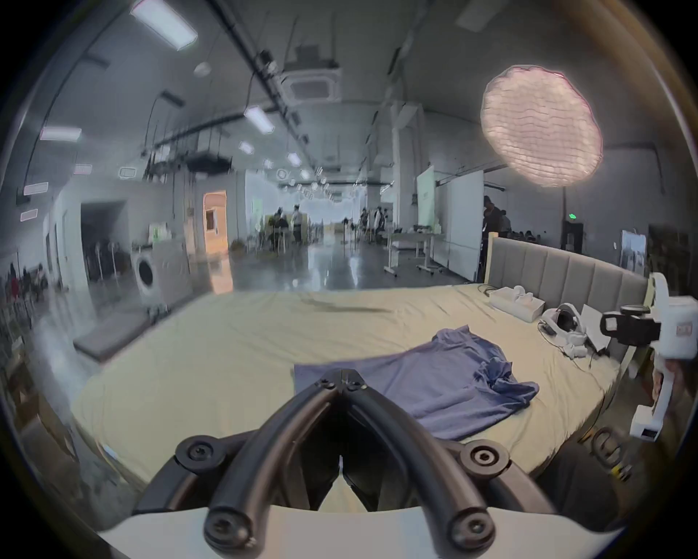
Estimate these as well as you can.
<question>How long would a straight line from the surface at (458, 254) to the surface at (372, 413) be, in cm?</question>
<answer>roughly 384.5 centimetres</answer>
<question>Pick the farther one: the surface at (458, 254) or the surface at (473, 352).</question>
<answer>the surface at (458, 254)</answer>
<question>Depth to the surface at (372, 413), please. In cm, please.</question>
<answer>Roughly 6.9 centimetres from the viewpoint.</answer>
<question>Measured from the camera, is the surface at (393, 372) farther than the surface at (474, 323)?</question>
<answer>No</answer>
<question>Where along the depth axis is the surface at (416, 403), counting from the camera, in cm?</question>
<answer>41.0 centimetres from the camera.</answer>
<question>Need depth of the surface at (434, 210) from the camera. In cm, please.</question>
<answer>It's about 379.6 centimetres away.</answer>
